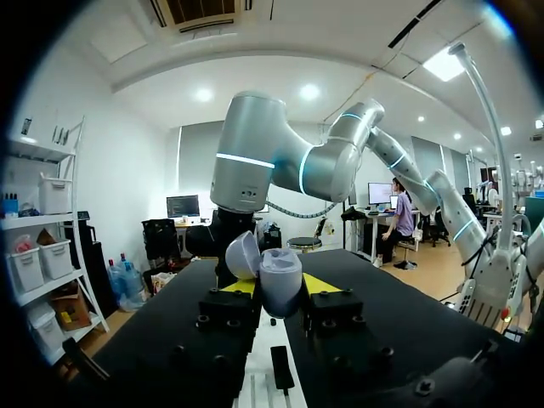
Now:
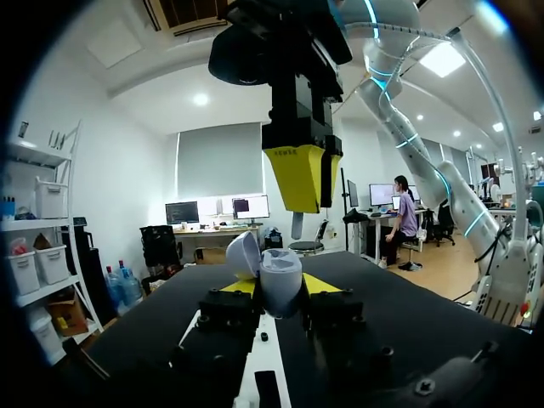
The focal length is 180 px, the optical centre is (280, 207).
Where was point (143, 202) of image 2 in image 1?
[144, 196]
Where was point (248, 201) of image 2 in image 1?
hidden
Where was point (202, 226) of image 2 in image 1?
[203, 220]
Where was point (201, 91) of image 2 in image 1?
[204, 87]
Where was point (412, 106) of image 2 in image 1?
[414, 107]
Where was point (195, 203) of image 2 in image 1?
[195, 197]
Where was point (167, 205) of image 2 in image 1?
[168, 198]
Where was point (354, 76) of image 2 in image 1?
[356, 77]
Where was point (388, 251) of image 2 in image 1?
[385, 249]
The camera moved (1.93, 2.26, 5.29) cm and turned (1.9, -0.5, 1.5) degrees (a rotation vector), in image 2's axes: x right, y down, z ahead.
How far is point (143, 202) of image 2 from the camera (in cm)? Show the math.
In image 1: (144, 196)
Lens distortion: too large to triangulate
Depth ≈ 216.2 cm
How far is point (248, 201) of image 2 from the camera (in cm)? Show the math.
In image 1: hidden, so can't triangulate
Depth ≈ 267.7 cm
